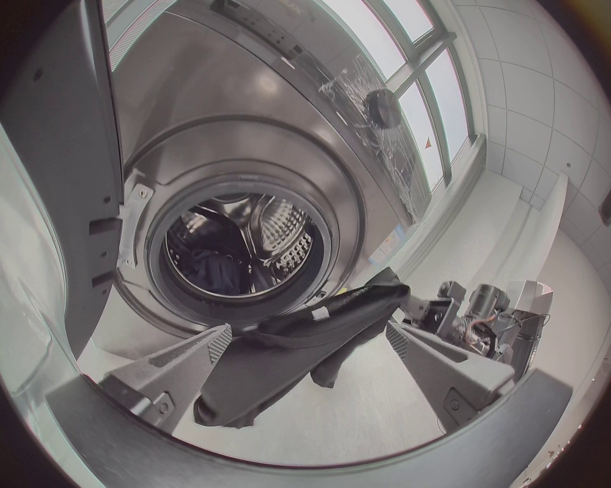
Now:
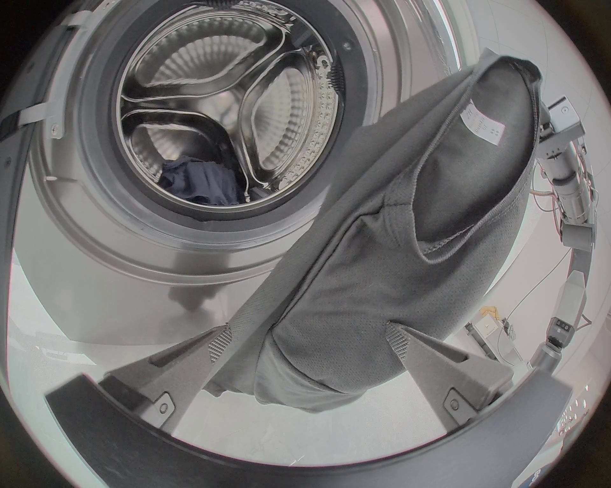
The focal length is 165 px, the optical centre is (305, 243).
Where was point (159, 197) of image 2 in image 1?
[189, 290]
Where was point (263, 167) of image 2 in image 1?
[264, 248]
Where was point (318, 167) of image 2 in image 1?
[293, 281]
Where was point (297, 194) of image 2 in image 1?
[277, 296]
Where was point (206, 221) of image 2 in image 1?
[216, 307]
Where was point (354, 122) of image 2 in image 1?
[316, 263]
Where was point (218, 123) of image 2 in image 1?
[233, 221]
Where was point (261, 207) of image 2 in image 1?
[255, 300]
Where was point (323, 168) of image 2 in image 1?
[295, 283]
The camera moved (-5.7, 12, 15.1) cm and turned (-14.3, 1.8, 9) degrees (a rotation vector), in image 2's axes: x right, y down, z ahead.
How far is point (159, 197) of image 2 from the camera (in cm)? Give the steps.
Match in image 1: (189, 290)
Lens distortion: too large to triangulate
Depth by eye ≈ 16.1 cm
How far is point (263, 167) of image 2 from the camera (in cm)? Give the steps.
Match in image 1: (264, 248)
Lens distortion: too large to triangulate
Depth by eye ≈ 46.1 cm
